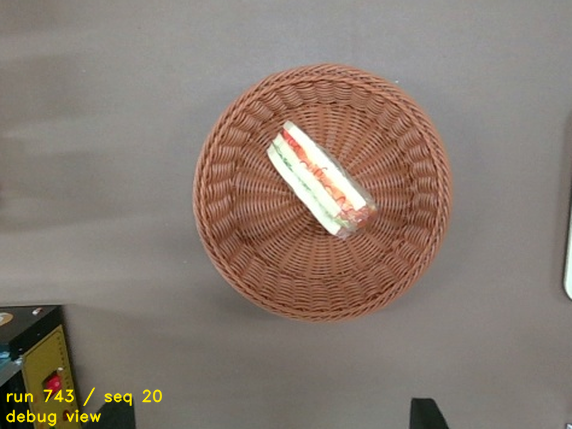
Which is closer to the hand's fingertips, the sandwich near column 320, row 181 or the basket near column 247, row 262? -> The sandwich.
